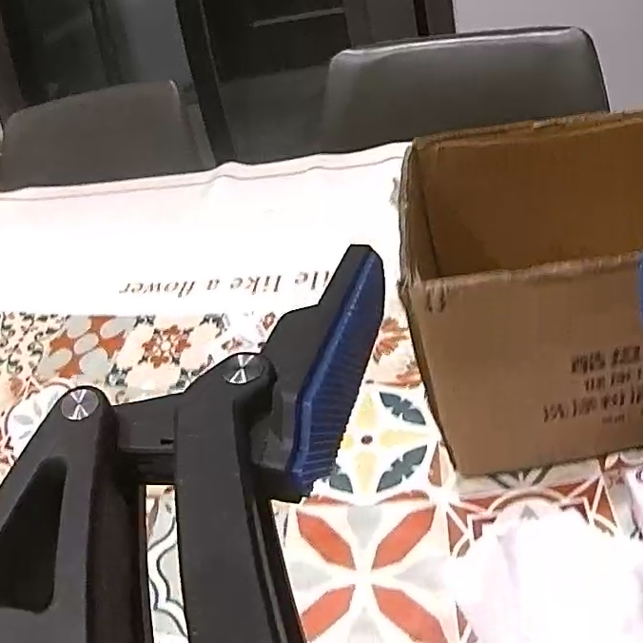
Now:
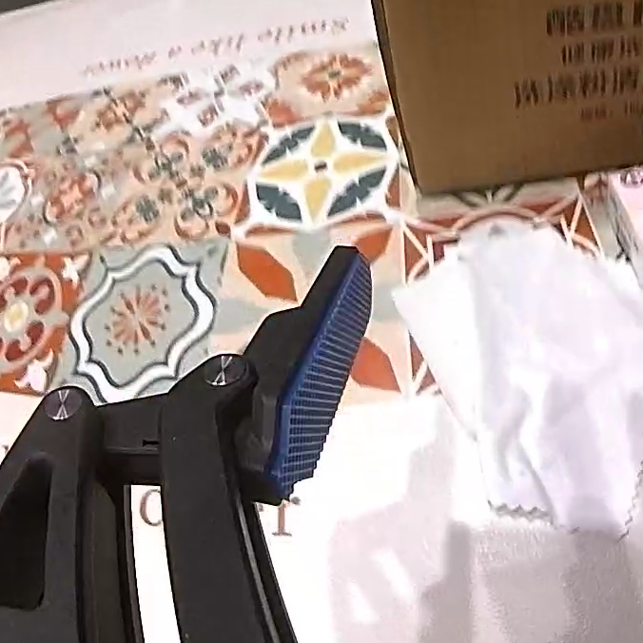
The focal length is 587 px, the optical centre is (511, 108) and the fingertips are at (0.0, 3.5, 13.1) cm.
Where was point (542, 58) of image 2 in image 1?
[567, 388]
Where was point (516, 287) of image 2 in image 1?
[546, 563]
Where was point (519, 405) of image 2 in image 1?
out of view
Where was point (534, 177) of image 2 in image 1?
[560, 460]
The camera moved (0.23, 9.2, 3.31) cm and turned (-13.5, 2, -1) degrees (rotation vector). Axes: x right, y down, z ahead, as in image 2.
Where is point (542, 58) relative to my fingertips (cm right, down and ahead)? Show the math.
In image 1: (567, 388)
Lens distortion: too large to triangulate
Estimated depth ≈ 24.9 cm
Right of the camera = (x - centre x) × depth / focal length = (542 - 511) × 24.9 / 587 = 1.3 cm
Down from the camera = (y - centre y) × depth / focal length = (58 - 108) × 24.9 / 587 = -2.1 cm
Offset = (right, down, depth) - fingertips = (1.3, -2.1, 24.9) - (0.0, 3.5, 13.1) = (1.3, -5.6, 11.8) cm
If I closed now, would that point be between the fingertips? no
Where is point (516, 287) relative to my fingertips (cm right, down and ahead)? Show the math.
In image 1: (546, 563)
Lens distortion: too large to triangulate
Estimated depth ≈ 24.2 cm
Right of the camera ≈ 0.2 cm
Down from the camera ≈ 7.6 cm
Offset = (right, down, depth) - fingertips = (0.2, 7.6, 24.2) - (0.0, 3.5, 13.1) = (0.2, 4.1, 11.1) cm
If I closed now, would that point be between the fingertips? no
